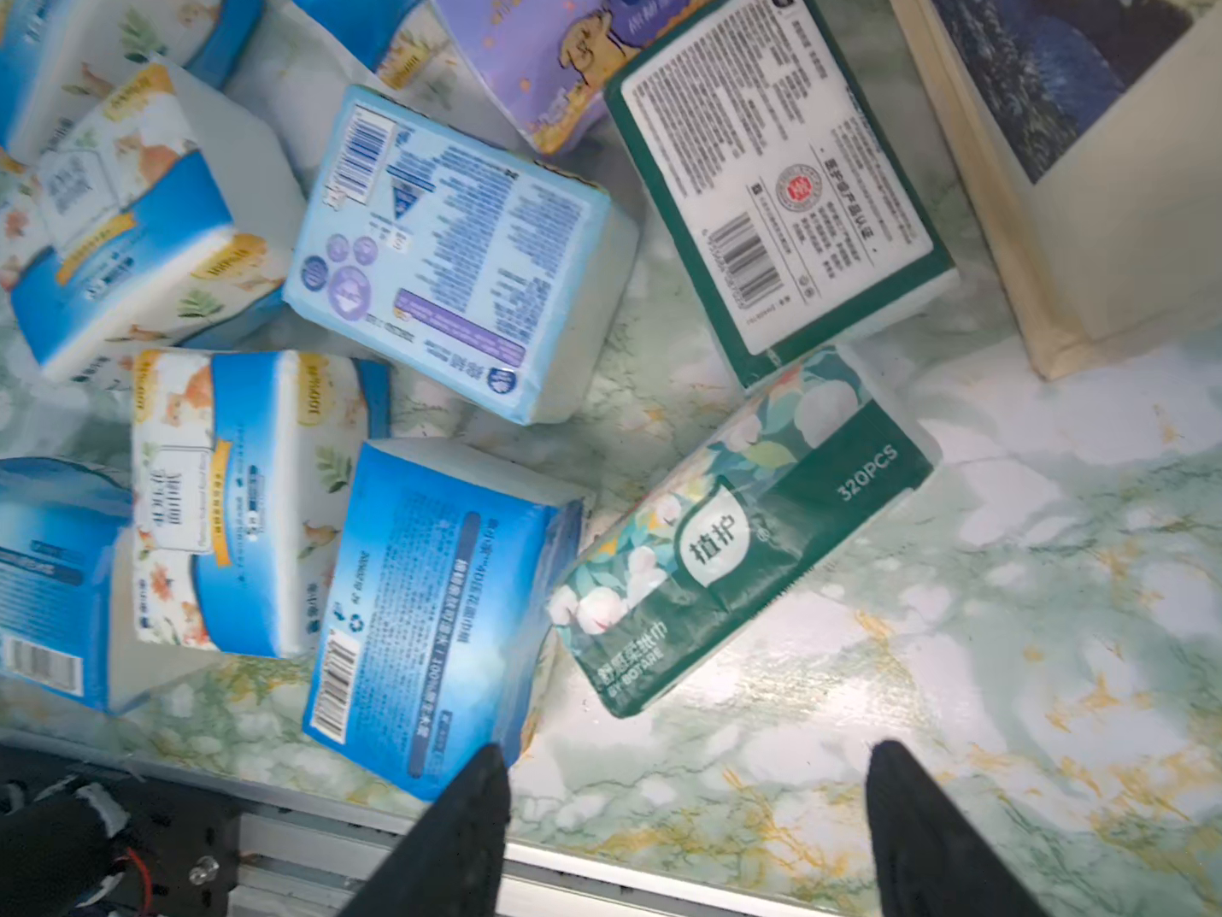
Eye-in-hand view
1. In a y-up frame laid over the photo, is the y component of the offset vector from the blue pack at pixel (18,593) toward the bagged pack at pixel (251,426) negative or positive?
Positive
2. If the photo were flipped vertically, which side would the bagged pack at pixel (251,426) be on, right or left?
Left
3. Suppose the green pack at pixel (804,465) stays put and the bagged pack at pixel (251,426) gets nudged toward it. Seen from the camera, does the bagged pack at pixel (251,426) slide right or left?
Right
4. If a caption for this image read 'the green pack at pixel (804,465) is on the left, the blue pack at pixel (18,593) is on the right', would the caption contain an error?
Yes
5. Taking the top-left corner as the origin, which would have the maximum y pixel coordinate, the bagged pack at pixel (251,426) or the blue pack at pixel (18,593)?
The blue pack
